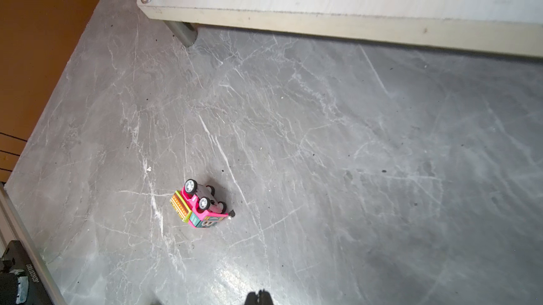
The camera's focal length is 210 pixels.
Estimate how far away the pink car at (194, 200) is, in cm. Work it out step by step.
Actual span ≈ 4.4 cm
Opposite edges: (183, 187), (215, 224)
Span in the image = √((215 − 183)² + (224 − 187)²) = 49 px
Distance from the camera = focal length × actual span / span in the image = 210 × 4.4 / 49 = 18.9 cm
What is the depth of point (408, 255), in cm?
14.1
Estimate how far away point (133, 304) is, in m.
0.23
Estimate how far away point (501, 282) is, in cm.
12.0
